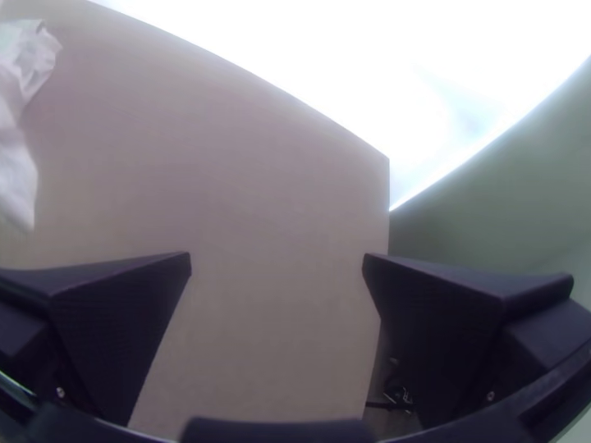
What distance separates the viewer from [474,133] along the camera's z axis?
677 mm

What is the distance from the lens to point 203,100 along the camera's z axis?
0.412 meters

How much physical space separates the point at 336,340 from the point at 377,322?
0.272 feet

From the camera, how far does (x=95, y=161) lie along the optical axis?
11.31 inches

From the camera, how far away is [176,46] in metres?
0.431

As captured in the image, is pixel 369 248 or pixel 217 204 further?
pixel 369 248

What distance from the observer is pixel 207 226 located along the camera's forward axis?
1.113ft

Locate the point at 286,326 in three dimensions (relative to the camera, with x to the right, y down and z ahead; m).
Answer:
(-0.009, 0.133, 0.339)

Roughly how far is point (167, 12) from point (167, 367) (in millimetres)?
813

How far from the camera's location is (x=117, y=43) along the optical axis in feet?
1.199

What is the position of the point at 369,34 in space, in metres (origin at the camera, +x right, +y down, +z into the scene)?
(0.187, -0.442, 0.552)

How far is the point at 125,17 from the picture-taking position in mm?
396

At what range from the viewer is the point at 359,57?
2.005ft

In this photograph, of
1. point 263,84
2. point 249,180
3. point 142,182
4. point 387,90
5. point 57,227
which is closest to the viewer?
point 57,227

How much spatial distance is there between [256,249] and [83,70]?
1.337 ft

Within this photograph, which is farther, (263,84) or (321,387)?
(263,84)

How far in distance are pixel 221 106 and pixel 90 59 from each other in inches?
10.28

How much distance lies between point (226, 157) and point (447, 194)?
0.714 meters

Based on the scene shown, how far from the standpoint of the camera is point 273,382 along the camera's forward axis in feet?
0.985

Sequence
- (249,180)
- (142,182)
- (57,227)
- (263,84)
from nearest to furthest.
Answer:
(57,227) < (142,182) < (249,180) < (263,84)

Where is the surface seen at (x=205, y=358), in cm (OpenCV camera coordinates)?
(-9.6, 15.4, 27.6)

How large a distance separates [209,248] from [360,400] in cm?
30.3

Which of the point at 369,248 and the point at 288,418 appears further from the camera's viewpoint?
the point at 369,248
